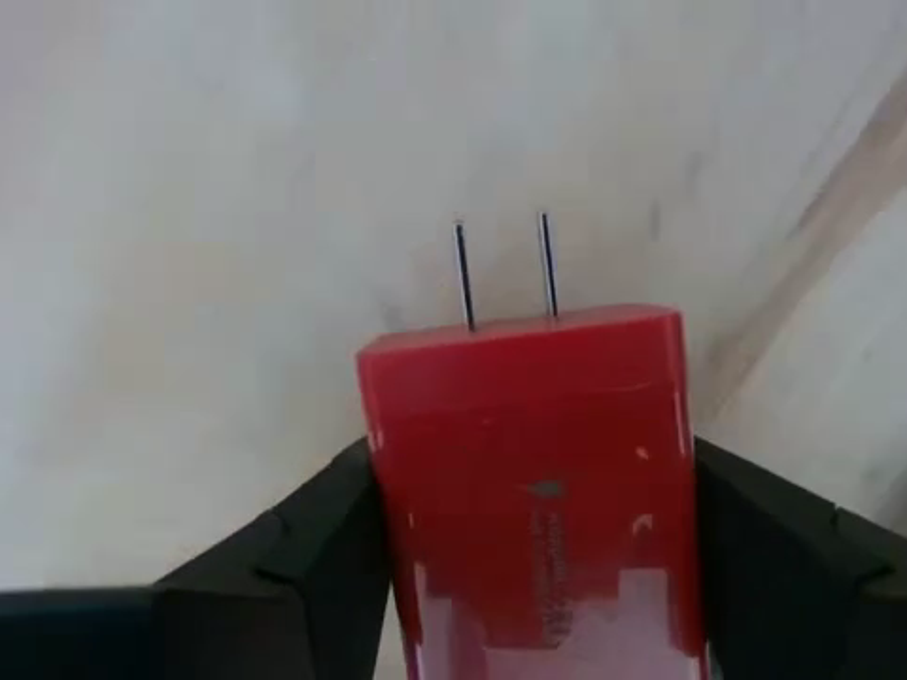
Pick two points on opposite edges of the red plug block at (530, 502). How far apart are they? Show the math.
True size ~ 4.1 cm
Edges: (388, 514), (695, 489)
Size in the image = sqrt((695 - 388)**2 + (514 - 489)**2) = 308 px
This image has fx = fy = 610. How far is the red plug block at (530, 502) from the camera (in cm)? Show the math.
Depth = focal length * true size / size in the image = 610 * 4.1 / 308 = 8.1 cm
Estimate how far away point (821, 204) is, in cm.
12.2
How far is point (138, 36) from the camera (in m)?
0.123
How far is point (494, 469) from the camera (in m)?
0.081
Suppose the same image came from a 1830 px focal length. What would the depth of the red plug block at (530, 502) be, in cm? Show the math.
Depth = focal length * true size / size in the image = 1830 * 4.1 / 308 = 24.4 cm
